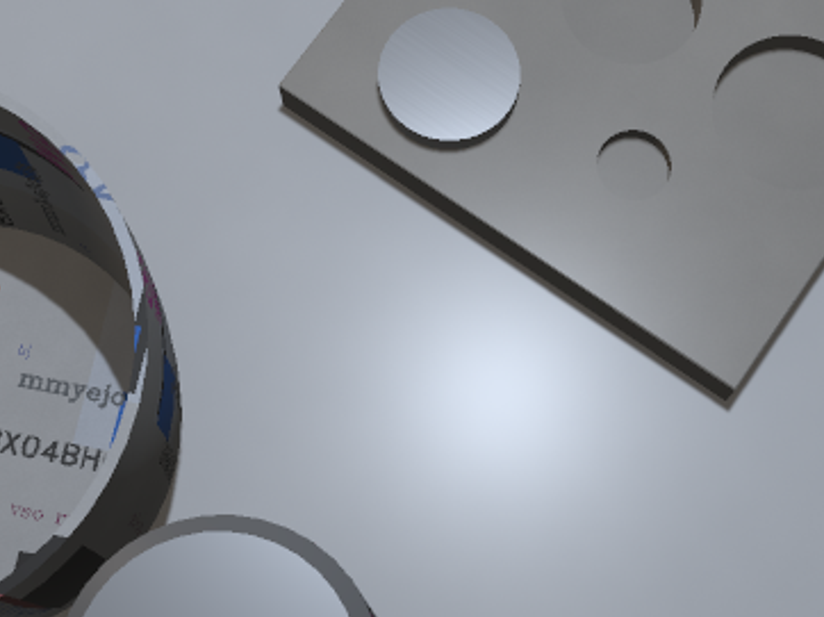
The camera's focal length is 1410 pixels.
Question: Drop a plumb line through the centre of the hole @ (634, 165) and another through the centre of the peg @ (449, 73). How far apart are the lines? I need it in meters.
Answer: 0.060

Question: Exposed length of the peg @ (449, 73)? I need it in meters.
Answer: 0.007

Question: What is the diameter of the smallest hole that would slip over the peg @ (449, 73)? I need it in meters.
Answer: 0.042

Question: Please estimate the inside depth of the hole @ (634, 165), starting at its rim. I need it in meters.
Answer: 0.005

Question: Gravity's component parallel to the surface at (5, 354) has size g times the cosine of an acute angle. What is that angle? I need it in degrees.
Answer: 90

